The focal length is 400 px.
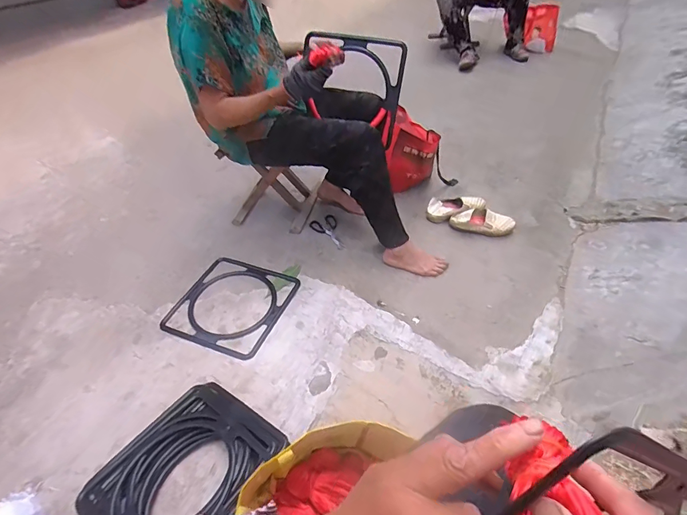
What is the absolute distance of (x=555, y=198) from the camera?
1.58 m

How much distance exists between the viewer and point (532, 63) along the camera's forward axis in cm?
245.0

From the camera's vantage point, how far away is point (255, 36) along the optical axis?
1.10 m

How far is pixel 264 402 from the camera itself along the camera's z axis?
0.98 m

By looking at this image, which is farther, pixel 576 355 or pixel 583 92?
pixel 583 92

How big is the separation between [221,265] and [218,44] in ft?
2.20

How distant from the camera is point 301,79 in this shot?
0.96 m

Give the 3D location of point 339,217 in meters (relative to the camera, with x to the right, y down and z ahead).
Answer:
(-0.016, -0.147, 1.472)

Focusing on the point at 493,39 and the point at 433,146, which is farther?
the point at 493,39

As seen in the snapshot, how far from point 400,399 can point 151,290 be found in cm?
84.6

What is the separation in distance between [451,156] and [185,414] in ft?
4.73

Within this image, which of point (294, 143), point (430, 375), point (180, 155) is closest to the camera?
point (430, 375)

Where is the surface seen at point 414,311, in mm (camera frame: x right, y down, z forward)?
(214, 163, 1196)

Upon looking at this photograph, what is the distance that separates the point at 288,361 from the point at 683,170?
5.361 feet

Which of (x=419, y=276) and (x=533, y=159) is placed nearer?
(x=419, y=276)

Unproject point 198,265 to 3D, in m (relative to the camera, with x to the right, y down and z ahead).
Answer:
(-0.486, 0.026, 1.336)

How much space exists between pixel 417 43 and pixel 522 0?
634 millimetres

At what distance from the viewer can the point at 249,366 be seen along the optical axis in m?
1.06

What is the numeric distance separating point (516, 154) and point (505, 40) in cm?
110.0

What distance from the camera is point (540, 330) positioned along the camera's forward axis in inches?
46.47

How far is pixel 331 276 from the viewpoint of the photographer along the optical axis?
1274 mm

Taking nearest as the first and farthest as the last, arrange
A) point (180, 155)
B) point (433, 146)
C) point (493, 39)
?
point (433, 146) → point (180, 155) → point (493, 39)

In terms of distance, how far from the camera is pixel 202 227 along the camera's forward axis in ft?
4.76
